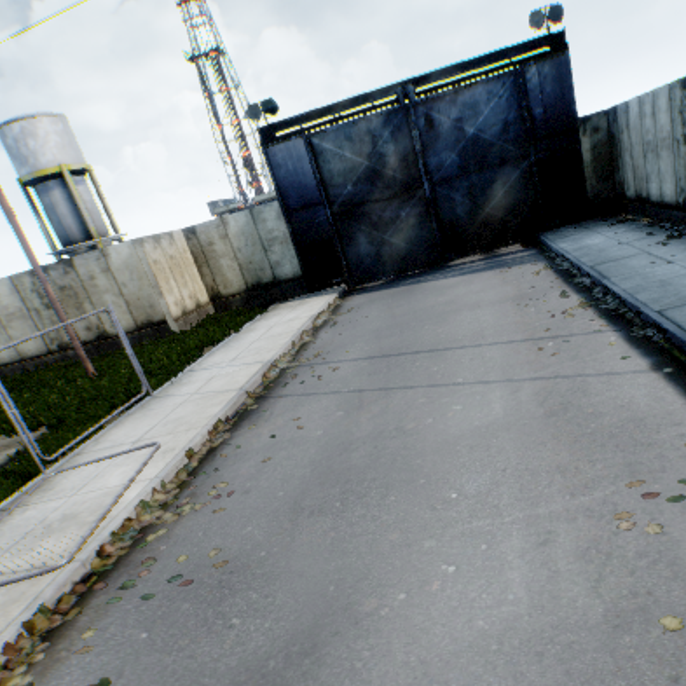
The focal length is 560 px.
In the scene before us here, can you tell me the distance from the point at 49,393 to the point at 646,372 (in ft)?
49.4

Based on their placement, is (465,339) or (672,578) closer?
(672,578)

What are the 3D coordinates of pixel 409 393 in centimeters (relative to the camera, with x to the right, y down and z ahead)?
(112, 86, 908)

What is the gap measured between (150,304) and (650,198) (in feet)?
55.3

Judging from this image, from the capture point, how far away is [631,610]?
3455 millimetres

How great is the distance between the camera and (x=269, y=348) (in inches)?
592

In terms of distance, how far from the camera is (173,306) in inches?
844

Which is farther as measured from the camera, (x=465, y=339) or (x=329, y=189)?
(x=329, y=189)

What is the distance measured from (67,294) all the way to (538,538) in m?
20.8

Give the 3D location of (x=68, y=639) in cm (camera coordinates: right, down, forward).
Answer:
(-261, 286, 534)

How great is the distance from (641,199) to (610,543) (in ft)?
53.4

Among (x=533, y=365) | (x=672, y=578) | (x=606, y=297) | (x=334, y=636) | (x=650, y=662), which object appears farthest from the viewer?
(x=606, y=297)

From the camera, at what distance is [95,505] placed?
7987 millimetres

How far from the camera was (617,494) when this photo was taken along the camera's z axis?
4.75 m

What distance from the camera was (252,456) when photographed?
8.51m

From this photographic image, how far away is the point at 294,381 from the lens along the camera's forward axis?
1195 centimetres

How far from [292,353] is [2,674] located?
1000 cm

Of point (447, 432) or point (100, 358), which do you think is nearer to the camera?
point (447, 432)

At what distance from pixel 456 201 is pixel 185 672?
1967cm

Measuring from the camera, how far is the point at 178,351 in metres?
17.9

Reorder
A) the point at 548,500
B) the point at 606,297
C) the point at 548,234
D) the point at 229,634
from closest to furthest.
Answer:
the point at 229,634 → the point at 548,500 → the point at 606,297 → the point at 548,234

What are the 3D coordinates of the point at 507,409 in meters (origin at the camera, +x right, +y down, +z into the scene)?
(2.24, 0.91, 7.31)

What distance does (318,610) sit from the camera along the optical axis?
15.0 ft
